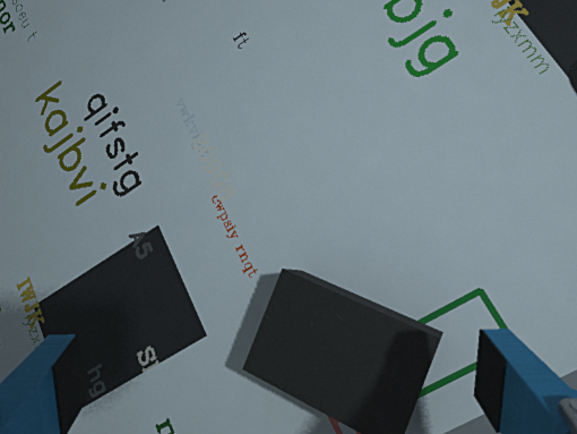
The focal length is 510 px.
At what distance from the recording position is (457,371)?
0.673ft

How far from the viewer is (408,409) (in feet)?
0.603

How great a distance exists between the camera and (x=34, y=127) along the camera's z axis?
290 millimetres

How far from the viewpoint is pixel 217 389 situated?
0.236m

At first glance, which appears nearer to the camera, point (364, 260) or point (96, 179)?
point (364, 260)

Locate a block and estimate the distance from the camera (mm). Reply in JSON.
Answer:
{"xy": [343, 355], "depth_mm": 193}

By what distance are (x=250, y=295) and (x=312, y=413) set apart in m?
0.057

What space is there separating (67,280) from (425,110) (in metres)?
0.199

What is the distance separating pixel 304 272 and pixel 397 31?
4.57 inches

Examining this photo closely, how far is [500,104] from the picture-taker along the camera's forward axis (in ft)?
0.694

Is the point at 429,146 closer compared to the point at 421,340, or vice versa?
the point at 421,340

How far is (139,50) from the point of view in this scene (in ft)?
0.898

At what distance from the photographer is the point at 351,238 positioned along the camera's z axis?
225 mm

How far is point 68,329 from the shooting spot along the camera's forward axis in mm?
265

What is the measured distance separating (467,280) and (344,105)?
9.3 centimetres

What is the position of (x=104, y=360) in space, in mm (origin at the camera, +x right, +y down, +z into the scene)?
(-91, 71, 256)

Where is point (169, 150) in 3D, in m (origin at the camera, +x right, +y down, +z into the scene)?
(-0.061, -0.034, 0.260)

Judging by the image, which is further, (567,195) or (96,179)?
(96,179)
